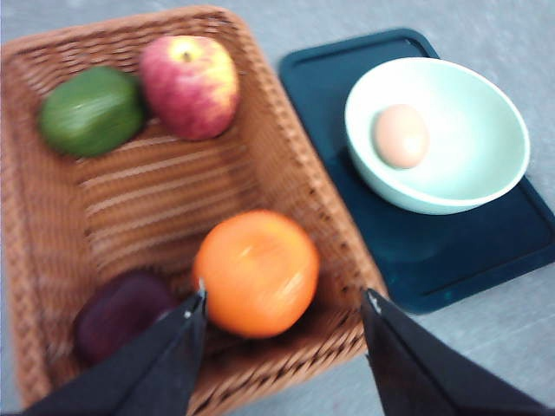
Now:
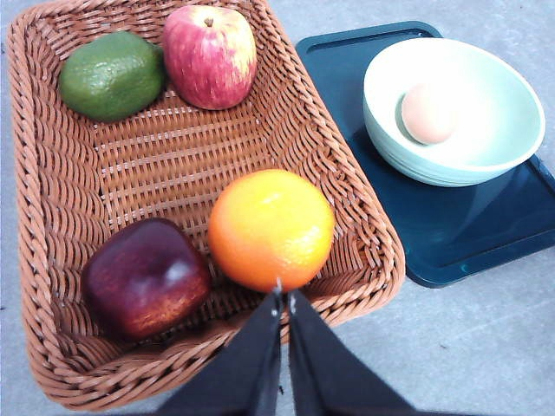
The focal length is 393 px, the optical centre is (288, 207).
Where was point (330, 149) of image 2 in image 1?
[311, 189]
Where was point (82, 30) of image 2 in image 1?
[61, 63]
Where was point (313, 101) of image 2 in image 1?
[294, 136]
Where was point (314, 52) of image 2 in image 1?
[299, 67]
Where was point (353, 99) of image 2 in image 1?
[339, 117]
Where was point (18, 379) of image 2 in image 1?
out of view
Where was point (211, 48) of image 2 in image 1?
[188, 87]
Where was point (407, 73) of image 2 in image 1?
[392, 92]
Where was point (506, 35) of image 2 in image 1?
[497, 38]
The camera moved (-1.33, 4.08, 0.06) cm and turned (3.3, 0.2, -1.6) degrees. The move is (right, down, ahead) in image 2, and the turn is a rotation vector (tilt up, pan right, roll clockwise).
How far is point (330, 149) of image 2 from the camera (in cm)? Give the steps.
Match in image 1: (311, 189)
Lens distortion: small
Corrected for the turn = (311, 189) rotated by (-3.3, -0.2, 1.6) degrees = (310, 212)
Shift in y = 212 - 149 = 63 px
Pixels from centre = 212 - 207 = 5 px
Depth = (focal length * move down - pixels from centre * move ahead) / shift = (393 * 4.08 - 5 * 0.06) / 63 = (1603.44 - 0.3) / 63 = 1603.14 / 63 = 25.4 cm
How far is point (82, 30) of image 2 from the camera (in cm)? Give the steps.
Match in image 1: (61, 63)
Lens distortion: small
Corrected for the turn = (61, 63) rotated by (-3.3, -0.2, 1.6) degrees = (67, 82)
Shift in y = 82 - 30 = 52 px
Pixels from centre = 82 - 207 = -125 px
Depth = (focal length * move down - pixels from centre * move ahead) / shift = (393 * 4.08 - (-125) * 0.06) / 52 = (1603.44 - (-7.5)) / 52 = 1610.94 / 52 = 31.0 cm
